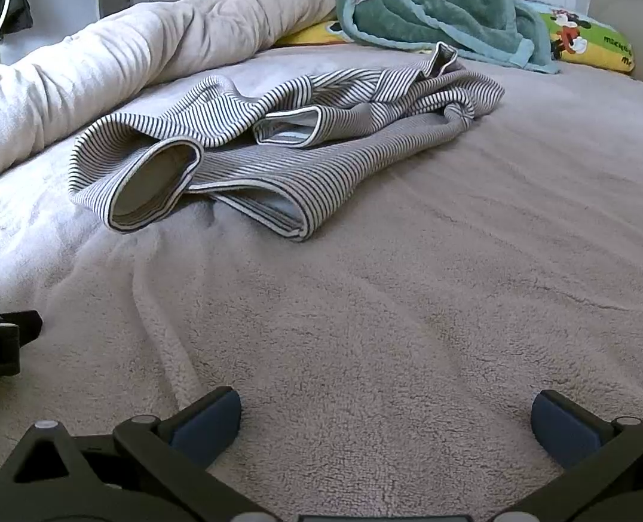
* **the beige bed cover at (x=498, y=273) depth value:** 0.26 metres.
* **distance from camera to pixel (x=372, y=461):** 0.16 metres.
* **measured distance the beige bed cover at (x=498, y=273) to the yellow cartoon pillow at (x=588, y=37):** 1.32 metres.
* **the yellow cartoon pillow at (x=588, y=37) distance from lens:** 1.10 metres.
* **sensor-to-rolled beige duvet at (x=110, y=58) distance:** 0.69 metres.
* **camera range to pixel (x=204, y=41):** 0.89 metres.
